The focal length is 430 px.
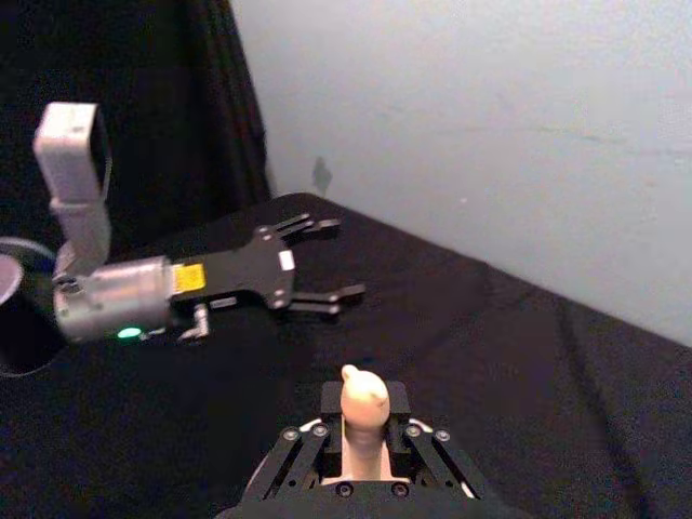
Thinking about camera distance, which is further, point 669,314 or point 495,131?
point 495,131

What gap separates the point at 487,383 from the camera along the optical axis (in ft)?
1.240

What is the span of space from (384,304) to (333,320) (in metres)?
0.181

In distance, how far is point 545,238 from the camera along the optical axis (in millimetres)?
469

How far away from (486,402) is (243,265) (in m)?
0.233

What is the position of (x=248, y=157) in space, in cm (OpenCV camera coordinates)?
(-20.5, -22.1, 91.7)

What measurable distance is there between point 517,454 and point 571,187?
10.31 inches

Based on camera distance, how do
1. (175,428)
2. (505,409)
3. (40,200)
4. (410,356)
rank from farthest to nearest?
(40,200) > (410,356) > (175,428) > (505,409)

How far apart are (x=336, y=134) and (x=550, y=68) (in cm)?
37.4

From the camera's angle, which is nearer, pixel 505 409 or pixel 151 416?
pixel 505 409

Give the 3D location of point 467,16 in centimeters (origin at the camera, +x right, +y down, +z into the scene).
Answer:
(12.9, -25.2, 43.8)

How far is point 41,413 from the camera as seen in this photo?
1.325 feet

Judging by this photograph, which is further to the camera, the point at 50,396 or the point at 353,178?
the point at 353,178

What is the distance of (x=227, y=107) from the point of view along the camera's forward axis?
2.810 feet

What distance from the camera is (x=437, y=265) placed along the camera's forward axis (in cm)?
55.3

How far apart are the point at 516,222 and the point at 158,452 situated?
1.416 feet

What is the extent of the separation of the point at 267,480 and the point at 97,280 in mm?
254

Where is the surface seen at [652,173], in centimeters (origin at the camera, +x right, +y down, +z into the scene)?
(26.4, -7.4, 36.1)

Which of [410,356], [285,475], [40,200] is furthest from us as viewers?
[40,200]

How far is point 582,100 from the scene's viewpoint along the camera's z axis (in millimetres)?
382

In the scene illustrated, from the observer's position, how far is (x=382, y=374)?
0.404 metres

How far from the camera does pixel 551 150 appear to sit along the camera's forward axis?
42.3 cm

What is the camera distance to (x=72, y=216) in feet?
0.787
